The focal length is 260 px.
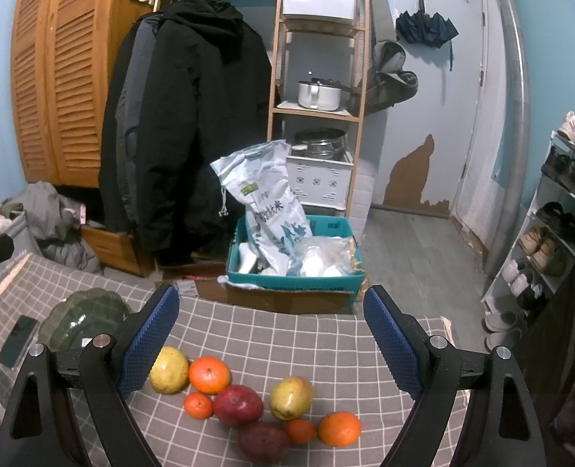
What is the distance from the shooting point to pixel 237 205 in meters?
0.749

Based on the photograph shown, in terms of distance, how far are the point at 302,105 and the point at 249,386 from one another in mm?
811

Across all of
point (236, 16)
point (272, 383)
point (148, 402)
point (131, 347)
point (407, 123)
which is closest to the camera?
point (131, 347)

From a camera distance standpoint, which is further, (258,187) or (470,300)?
(470,300)

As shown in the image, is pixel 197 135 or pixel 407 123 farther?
pixel 407 123

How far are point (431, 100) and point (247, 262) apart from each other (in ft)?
4.895

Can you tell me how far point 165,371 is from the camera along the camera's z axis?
313 mm

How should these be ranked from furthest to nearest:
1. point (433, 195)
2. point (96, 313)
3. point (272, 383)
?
point (433, 195)
point (96, 313)
point (272, 383)

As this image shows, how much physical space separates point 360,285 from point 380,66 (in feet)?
2.298

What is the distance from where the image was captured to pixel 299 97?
0.789 m

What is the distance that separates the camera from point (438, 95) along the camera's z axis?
1.256 meters

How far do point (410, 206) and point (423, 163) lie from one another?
1.089 feet

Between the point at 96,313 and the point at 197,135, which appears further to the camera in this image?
the point at 197,135

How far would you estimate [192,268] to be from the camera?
93.2 centimetres

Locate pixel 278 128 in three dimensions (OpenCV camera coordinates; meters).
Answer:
(-0.030, -0.402, 0.937)

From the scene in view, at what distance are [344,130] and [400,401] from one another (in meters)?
0.978

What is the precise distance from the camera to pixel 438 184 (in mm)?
1590

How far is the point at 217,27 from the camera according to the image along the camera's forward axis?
55.4 cm

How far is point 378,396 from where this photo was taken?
14.43 inches

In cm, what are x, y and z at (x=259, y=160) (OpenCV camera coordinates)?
(-7.4, -19.3, 65.9)

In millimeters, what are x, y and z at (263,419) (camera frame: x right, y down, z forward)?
(-33, 295, 330)

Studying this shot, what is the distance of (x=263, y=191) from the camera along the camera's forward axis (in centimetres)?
69.5

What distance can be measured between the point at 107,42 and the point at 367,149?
111.1 centimetres
